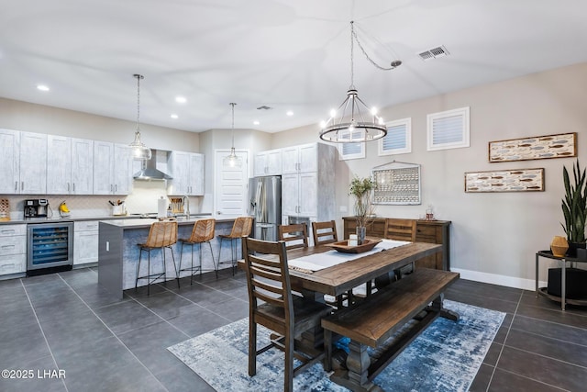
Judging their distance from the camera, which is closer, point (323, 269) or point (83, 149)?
point (323, 269)

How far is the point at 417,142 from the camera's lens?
5184 millimetres

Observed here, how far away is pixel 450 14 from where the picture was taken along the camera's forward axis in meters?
2.78

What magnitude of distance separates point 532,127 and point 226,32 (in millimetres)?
4342

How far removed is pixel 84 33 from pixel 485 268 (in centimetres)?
612

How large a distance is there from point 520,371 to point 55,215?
721cm

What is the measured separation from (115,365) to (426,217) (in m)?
4.67

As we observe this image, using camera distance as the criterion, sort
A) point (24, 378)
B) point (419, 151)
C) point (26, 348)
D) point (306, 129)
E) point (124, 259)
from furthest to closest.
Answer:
point (306, 129) → point (419, 151) → point (124, 259) → point (26, 348) → point (24, 378)

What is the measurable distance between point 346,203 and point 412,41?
3496 mm

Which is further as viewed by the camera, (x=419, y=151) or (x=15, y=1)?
(x=419, y=151)

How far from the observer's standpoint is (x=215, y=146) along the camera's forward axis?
7.33 metres

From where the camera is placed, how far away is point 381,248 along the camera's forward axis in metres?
3.07

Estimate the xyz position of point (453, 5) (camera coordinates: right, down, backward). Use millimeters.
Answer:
(1467, -1748, -2646)

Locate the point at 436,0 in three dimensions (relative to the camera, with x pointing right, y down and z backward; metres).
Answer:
(1.28, -1.75, -2.59)

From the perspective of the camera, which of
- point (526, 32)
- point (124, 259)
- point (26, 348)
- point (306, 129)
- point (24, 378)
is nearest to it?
point (24, 378)

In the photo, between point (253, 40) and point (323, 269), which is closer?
point (323, 269)

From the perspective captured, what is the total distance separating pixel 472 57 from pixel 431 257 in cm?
287

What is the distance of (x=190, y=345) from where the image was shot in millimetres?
2600

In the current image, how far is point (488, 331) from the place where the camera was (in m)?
2.84

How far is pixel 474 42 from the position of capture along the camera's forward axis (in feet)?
10.7

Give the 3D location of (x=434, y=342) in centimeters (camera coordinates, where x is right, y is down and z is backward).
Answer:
(129, 134, -264)

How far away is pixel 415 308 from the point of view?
223cm

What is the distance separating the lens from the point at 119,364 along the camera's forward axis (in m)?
2.30
